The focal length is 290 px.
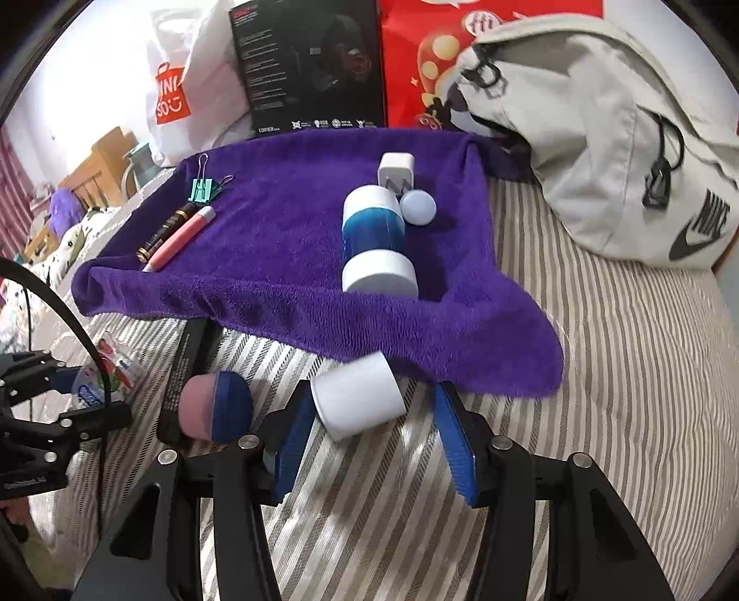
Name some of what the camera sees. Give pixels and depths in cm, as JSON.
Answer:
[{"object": "white cylinder", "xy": [358, 399], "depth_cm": 10.1}]

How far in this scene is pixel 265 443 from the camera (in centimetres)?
7.4

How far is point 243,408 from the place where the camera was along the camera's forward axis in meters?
0.117

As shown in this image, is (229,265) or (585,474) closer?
(585,474)

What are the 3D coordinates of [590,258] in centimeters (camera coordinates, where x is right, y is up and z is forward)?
(16.7, 4.4, 17.2)

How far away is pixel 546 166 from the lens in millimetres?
173

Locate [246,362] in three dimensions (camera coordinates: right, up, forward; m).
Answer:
(-0.070, -0.026, 0.143)

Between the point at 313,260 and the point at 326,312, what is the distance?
0.230 ft

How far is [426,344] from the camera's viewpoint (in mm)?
112

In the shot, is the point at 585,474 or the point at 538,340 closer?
the point at 585,474

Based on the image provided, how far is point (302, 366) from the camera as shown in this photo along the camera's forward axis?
0.139m

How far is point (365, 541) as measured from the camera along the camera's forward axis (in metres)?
0.090

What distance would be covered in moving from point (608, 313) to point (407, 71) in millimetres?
290

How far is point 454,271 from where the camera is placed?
162 millimetres

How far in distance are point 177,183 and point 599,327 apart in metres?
0.424

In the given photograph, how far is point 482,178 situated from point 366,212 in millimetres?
91

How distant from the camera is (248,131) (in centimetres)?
34.4

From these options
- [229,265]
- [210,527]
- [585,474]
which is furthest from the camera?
[229,265]
